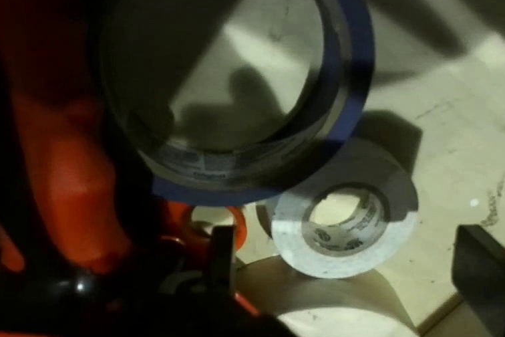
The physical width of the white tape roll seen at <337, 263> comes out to 6.1 cm.
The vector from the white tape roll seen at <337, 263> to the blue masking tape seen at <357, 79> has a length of 8.1 cm.
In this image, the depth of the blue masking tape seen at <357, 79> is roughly 16.2 cm.
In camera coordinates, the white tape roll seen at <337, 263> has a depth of 20.5 cm.
